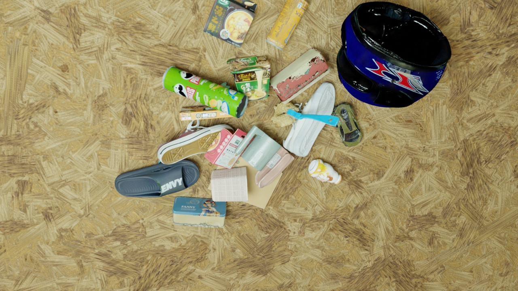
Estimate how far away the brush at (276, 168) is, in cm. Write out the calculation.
Opposite edges: (288, 152), (257, 184)
Actual size across the line of sight ≈ 14.4 cm
Size in pixels = √((288 − 257)² + (184 − 152)²) = 45 px
Focal length ≈ 370 px
Depth = focal length × actual size ÷ size in pixels = 370 × 14.4 ÷ 45 = 118.4 cm
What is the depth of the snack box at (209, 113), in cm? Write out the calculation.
Opposite edges: (180, 120), (232, 116)
Actual size across the line of sight ≈ 15.3 cm
Size in pixels = √((232 − 180)² + (120 − 116)²) = 52 px
Depth = focal length × actual size ÷ size in pixels = 370 × 15.3 ÷ 52 = 108.9 cm
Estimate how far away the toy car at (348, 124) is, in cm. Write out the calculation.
Opposite edges: (340, 103), (354, 145)
Actual size across the line of sight ≈ 14.1 cm
Size in pixels = √((354 − 340)² + (145 − 103)²) = 44 px
Depth = focal length × actual size ÷ size in pixels = 370 × 14.1 ÷ 44 = 118.6 cm
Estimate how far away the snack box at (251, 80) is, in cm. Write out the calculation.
Opposite edges: (250, 56), (250, 100)
Actual size across the line of sight ≈ 12.8 cm
Size in pixels = 100 − 56 = 44 px
Depth = focal length × actual size ÷ size in pixels = 370 × 12.8 ÷ 44 = 107.6 cm
